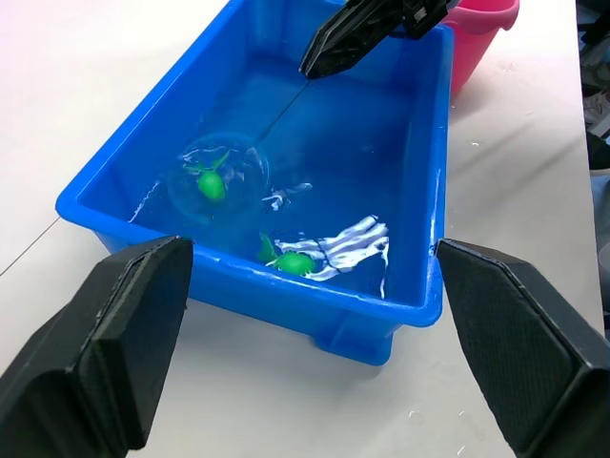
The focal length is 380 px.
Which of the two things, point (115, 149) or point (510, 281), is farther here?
point (115, 149)

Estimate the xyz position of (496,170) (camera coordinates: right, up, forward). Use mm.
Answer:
(178, 53, 337)

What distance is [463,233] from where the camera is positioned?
284 millimetres

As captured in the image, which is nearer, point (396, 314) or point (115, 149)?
point (396, 314)

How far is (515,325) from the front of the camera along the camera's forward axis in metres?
0.07

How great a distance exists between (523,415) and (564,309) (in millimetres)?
20

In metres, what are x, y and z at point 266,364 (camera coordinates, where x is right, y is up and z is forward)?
(-0.020, -0.081, 0.226)

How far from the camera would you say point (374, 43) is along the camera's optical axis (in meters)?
0.27

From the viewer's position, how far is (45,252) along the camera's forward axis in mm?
250

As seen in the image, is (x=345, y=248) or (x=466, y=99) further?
(x=466, y=99)

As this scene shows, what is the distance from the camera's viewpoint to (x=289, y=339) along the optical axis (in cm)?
23.3

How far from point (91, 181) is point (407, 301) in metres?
0.17

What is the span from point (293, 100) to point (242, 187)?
0.354ft

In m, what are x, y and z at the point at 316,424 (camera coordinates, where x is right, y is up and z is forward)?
(0.010, -0.111, 0.212)

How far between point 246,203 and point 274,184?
0.091 feet

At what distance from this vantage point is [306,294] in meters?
0.17

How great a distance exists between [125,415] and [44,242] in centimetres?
23.8

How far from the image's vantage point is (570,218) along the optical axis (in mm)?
314

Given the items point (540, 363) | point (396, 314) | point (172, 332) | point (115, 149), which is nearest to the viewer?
point (540, 363)

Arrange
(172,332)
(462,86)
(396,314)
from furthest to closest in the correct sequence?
1. (462,86)
2. (396,314)
3. (172,332)

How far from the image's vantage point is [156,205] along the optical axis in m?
0.25

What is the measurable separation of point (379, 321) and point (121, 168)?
0.541ft

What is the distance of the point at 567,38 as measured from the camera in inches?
19.41
